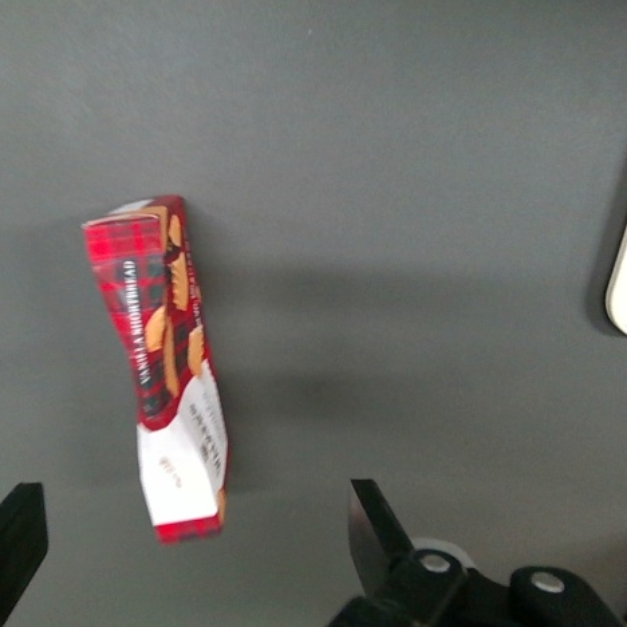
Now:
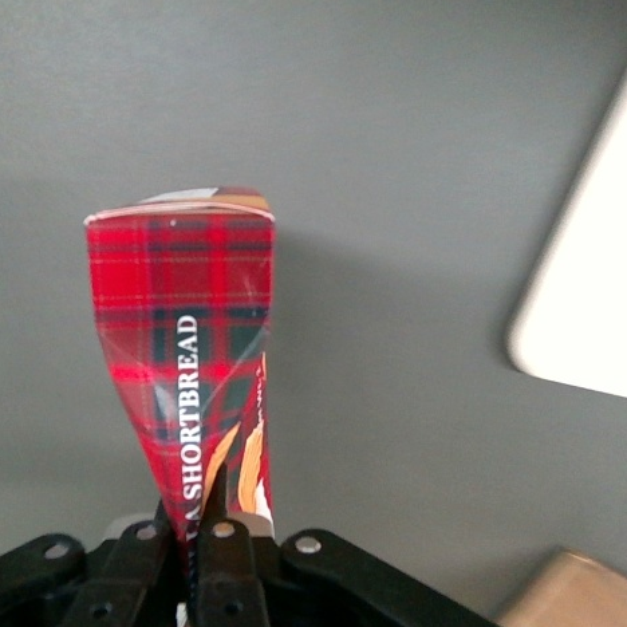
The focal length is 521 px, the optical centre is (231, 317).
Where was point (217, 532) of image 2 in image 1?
on the gripper
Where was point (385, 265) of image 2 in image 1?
[460, 251]
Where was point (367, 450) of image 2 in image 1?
[467, 431]
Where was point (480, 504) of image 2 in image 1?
[592, 475]
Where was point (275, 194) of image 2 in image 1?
[348, 201]
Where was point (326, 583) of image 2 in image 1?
on the gripper
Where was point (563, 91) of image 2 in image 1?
[613, 60]
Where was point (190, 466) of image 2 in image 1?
moved
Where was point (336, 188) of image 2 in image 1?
[404, 186]
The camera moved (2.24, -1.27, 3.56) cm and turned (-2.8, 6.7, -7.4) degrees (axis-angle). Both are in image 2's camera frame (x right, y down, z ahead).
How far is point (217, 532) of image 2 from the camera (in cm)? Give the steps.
Same point in image 1: it moves with the camera, so can't triangulate
Estimated depth ≈ 11.5 cm
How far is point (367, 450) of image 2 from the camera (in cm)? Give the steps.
Same point in image 1: (467, 431)
Lens distortion: small
Without the rotation = (467, 431) rotated by (2.8, -6.7, 7.4) degrees = (381, 424)
Disparity in y = 424 − 450 = -26 px
Pixels from centre = 424 − 317 = 107 px
Depth = (focal length × move down − pixels from centre × move ahead) / disparity = (521 × (-1.27) − 107 × 3.56) / (-26) = (-661.67 − 380.92) / (-26) = -1042.59 / (-26) = 40.1 cm
